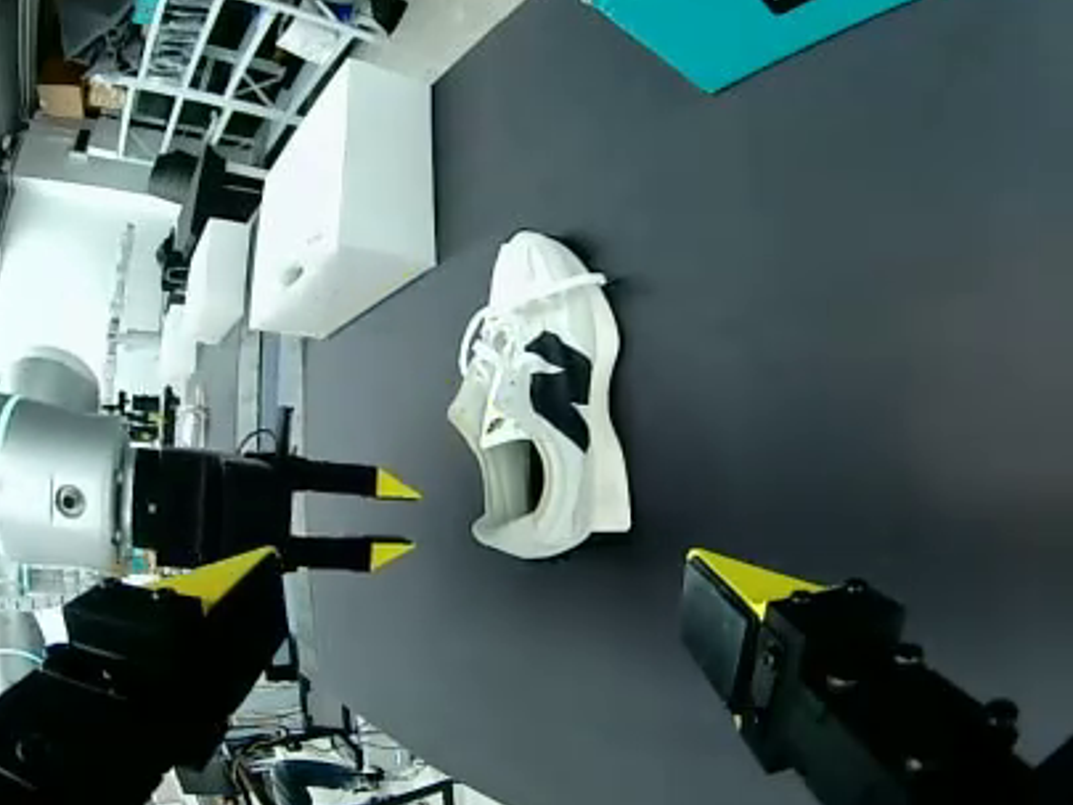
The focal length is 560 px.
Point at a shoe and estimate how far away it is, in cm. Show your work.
Pixel: (536, 356)
Endpoints: (524, 233), (545, 556)
Apparent size = sqrt((545 - 524)**2 + (556 - 233)**2) = 324 px
Physical size ~ 27.9 cm
Distance from the camera = focal length * physical size / apparent size = 560 * 27.9 / 324 = 48.2 cm
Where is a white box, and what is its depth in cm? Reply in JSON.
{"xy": [348, 194], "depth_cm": 63.3}
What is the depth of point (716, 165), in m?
0.399
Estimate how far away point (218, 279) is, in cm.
157.6
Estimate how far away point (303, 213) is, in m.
0.896
